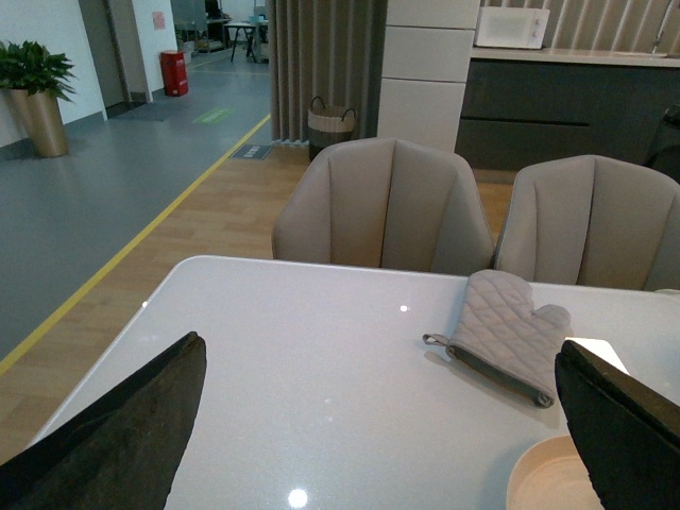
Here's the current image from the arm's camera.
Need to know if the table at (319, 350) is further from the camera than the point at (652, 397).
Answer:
Yes
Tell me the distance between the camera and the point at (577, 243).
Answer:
867 millimetres
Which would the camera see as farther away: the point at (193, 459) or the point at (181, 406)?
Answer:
The point at (193, 459)
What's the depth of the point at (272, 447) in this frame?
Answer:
462 millimetres
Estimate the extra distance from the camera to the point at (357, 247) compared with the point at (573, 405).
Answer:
824 millimetres
